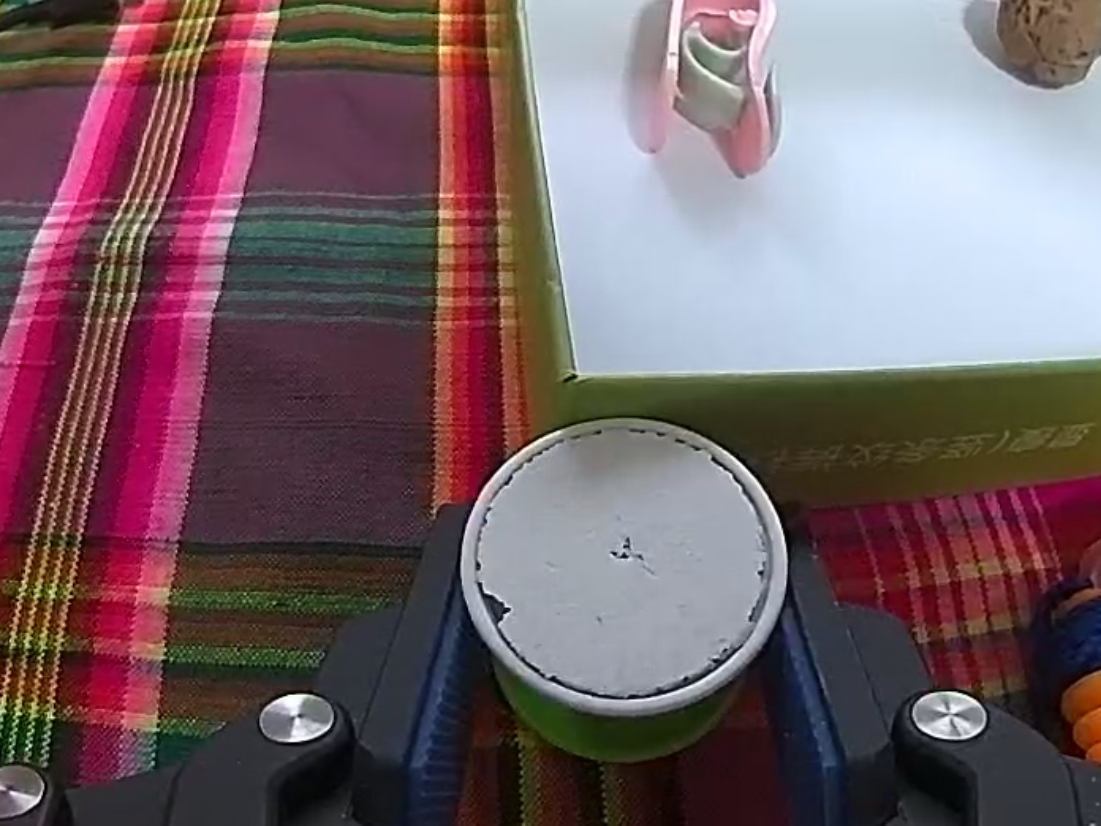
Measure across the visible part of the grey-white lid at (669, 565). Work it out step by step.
Real span ≈ 3.4 cm
Edges: (487, 648), (778, 516)
Span in pixels = √((778 − 487)² + (648 − 516)²) = 320 px
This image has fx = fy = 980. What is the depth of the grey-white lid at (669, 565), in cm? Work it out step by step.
Distance = focal length × real span ÷ span in pixels = 980 × 3.4 ÷ 320 = 10.4 cm
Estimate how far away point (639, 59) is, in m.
0.204
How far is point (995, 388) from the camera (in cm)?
12.0
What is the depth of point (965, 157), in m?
0.198
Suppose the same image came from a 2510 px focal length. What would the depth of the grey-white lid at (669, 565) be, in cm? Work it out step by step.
Distance = focal length × real span ÷ span in pixels = 2510 × 3.4 ÷ 320 = 26.7 cm
